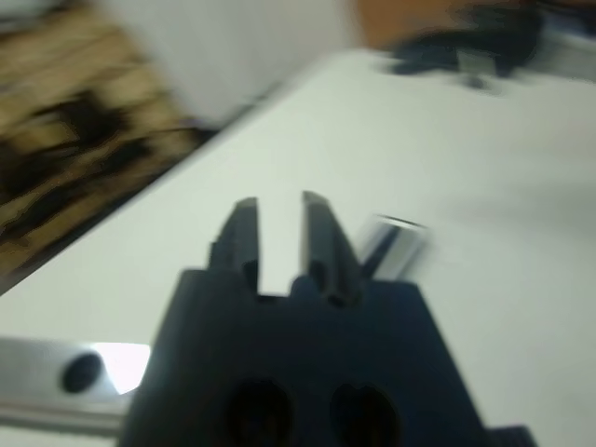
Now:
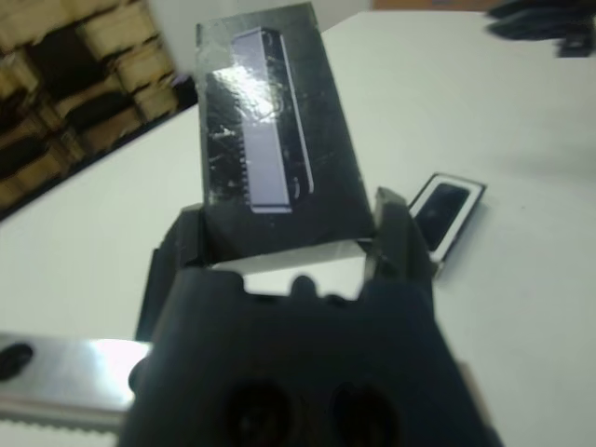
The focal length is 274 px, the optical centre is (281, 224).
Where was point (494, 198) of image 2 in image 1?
[439, 234]
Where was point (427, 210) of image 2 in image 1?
[376, 248]
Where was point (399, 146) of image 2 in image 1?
[366, 187]
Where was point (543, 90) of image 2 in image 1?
[506, 124]
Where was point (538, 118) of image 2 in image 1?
[495, 153]
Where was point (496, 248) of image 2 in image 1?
[433, 281]
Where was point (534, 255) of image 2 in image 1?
[464, 287]
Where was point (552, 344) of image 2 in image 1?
[468, 369]
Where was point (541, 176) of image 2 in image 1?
[486, 211]
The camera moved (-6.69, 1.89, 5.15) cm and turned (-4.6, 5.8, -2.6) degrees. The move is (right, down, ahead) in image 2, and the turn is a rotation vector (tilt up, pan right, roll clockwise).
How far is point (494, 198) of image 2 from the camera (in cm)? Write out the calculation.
Match in image 1: (439, 234)
Lens distortion: small
With the camera's turn undone = (439, 234) rotated by (4.6, -5.8, 2.6) degrees = (404, 218)
Disparity in x = 404 - 494 = -90 px
Pixels from centre = 404 - 281 = 123 px
Depth = (focal length * move right - pixels from centre * move ahead) / disparity = (274 * (-6.69) - 123 * 5.15) / (-90) = (-1833.06 - 633.45) / (-90) = -2466.51 / (-90) = 27.4 cm
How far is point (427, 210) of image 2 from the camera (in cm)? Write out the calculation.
Match in image 1: (376, 248)
Lens distortion: small
With the camera's turn undone = (376, 248) rotated by (4.6, -5.8, 2.6) degrees = (345, 229)
Disparity in x = 345 - 427 = -82 px
Pixels from centre = 345 - 281 = 64 px
Depth = (focal length * move right - pixels from centre * move ahead) / disparity = (274 * (-6.69) - 64 * 5.15) / (-82) = (-1833.06 - 329.6) / (-82) = -2162.66 / (-82) = 26.4 cm
